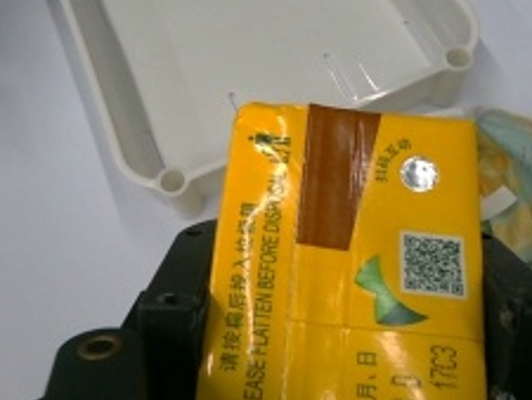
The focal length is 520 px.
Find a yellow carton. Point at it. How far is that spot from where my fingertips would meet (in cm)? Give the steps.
Where the fingertips would meet: pixel (321, 250), depth ≈ 11.2 cm
Yellow carton: pixel (348, 327), depth ≈ 7.5 cm
Ahead = object depth − fingertip depth = 7.5 − 11.2 = -3.7 cm
Right of the fingertips ≈ 0.1 cm
Down from the fingertips ≈ 0.9 cm
Straight-line distance = √(ahead² + right² + down²) = √((-3.7)² + 0.1² + 0.9²) = 3.8 cm
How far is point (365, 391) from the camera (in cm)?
7.2
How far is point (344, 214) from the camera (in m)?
0.081
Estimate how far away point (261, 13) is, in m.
0.333
